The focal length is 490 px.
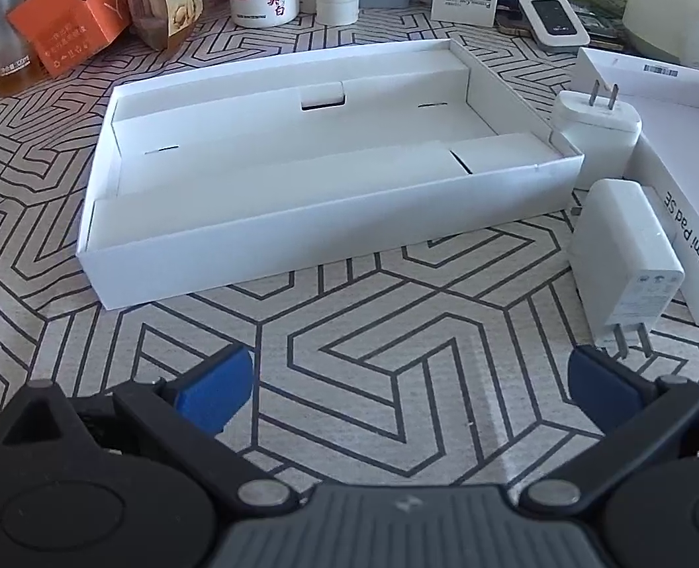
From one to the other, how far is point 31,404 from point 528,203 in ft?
0.819

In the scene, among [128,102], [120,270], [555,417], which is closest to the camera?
[555,417]

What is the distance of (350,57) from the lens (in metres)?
0.327

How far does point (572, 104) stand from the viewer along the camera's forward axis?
0.253 m

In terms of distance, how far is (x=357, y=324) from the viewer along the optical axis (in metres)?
0.222

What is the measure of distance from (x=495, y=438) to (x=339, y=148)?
204 millimetres

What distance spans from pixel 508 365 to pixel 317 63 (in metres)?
0.241

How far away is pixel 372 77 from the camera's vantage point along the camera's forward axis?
1.056ft

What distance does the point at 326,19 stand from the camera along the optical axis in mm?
473

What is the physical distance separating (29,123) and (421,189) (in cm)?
35.6

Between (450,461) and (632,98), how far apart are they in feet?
1.265

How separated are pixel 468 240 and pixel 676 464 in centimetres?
20.6

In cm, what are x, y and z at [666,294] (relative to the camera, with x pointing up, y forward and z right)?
(-0.7, 17.8, 13.3)

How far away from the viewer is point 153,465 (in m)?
0.067

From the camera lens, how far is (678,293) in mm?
228

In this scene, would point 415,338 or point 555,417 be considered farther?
point 415,338

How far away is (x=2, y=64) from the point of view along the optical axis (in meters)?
0.372

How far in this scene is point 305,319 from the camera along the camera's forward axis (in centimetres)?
22.4

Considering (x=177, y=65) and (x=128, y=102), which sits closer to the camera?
(x=128, y=102)

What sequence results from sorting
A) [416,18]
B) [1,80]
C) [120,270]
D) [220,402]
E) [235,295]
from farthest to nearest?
[416,18], [1,80], [235,295], [120,270], [220,402]

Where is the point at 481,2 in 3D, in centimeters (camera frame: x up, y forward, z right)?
(30.6, 46.2, 13.9)

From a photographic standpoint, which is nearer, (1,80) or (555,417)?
(555,417)

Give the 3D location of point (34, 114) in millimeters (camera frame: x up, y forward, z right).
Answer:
(144, 366, -293)
